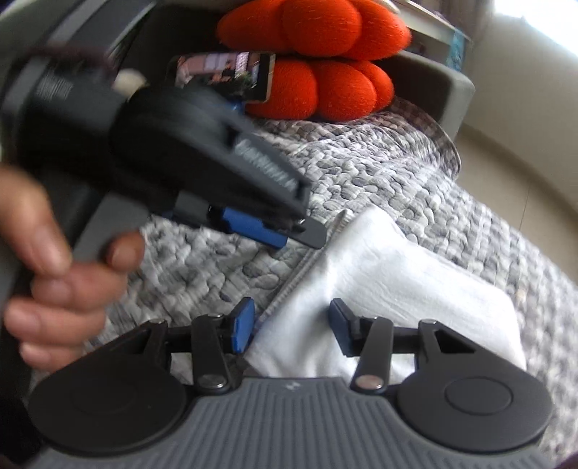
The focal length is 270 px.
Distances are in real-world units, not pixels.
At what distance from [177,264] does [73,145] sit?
143mm

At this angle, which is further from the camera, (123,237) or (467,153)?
(467,153)

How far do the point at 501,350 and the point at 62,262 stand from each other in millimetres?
254

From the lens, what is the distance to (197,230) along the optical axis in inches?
8.85

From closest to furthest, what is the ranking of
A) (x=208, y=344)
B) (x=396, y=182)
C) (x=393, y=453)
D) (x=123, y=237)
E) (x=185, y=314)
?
1. (x=393, y=453)
2. (x=208, y=344)
3. (x=123, y=237)
4. (x=185, y=314)
5. (x=396, y=182)

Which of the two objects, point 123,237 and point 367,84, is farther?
point 367,84

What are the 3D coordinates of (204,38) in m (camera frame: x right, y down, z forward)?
(-0.206, -0.486, 0.490)

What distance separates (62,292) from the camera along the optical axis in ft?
0.24

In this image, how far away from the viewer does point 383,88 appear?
0.42 m

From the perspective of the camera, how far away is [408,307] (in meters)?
0.16

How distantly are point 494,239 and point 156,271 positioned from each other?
0.35 m

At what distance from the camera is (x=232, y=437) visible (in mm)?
39

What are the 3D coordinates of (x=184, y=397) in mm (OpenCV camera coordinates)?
(-23, 35, 48)

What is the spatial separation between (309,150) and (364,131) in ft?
0.46

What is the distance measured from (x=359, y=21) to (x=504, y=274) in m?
0.40

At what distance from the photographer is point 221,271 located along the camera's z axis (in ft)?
0.64

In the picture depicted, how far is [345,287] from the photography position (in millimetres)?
168

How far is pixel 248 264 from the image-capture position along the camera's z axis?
200 millimetres

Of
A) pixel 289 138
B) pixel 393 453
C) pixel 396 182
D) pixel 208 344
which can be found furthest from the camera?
pixel 289 138

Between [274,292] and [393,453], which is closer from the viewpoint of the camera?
[393,453]

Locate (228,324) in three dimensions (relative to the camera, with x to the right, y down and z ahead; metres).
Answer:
(-0.022, 0.031, 0.093)

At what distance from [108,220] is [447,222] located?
0.30 m

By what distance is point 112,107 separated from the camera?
0.07 meters
